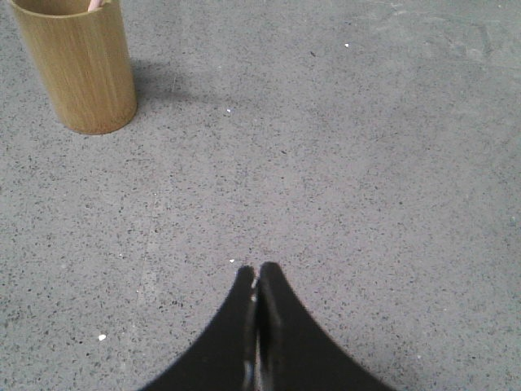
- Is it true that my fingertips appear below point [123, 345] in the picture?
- No.
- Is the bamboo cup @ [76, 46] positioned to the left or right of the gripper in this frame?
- From what I can see, left.
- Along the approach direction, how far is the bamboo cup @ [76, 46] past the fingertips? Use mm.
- 237mm ahead.
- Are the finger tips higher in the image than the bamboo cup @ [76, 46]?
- No.
